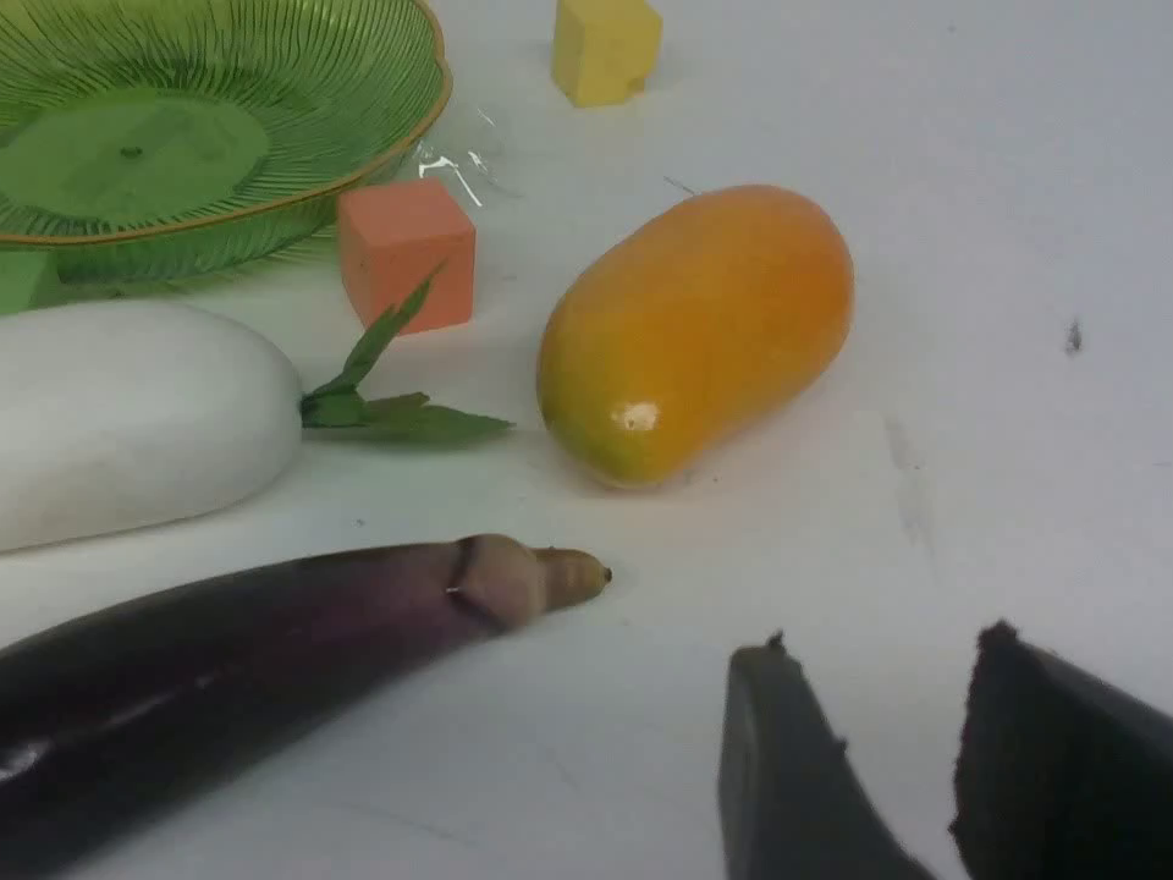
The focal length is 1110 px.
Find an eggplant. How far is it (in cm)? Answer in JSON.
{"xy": [105, 716], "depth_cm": 20.0}
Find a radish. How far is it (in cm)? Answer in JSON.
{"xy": [83, 419], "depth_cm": 25.9}
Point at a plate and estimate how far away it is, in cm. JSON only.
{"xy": [143, 136], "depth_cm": 44.5}
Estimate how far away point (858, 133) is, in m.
0.458
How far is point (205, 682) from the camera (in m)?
0.210
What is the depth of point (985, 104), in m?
0.478
